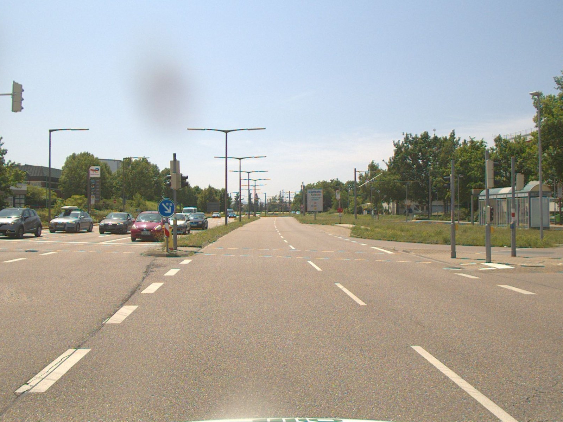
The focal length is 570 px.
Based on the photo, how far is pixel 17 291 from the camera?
1073 centimetres

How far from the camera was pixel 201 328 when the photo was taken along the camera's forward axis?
752 cm

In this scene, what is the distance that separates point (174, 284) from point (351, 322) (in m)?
4.97

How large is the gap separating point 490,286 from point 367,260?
6.93 metres

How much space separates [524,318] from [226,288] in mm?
5504

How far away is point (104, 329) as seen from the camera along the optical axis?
7.31 m

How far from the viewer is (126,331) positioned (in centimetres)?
732

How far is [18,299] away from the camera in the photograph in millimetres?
9620

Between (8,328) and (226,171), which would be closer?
(8,328)

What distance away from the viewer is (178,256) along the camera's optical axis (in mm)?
19922

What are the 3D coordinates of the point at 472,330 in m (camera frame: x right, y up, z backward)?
(2.55, -1.52, -7.66)

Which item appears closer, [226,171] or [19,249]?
[19,249]

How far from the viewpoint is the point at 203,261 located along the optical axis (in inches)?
686

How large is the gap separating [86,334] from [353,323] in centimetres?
358

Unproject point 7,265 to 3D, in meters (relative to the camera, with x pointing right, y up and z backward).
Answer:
(-7.66, -1.44, -15.69)

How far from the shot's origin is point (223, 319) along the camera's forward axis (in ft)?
26.9

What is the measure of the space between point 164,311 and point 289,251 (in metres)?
13.7

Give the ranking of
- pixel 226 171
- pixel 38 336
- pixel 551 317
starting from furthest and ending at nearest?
pixel 226 171 → pixel 551 317 → pixel 38 336

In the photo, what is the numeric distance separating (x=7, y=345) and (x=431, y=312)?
6145 millimetres

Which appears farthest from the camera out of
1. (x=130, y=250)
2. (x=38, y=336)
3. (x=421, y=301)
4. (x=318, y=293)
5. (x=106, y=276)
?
(x=130, y=250)

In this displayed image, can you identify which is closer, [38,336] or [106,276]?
[38,336]

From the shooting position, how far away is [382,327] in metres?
7.78

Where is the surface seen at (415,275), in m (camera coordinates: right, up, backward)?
(3.34, -1.55, -14.34)
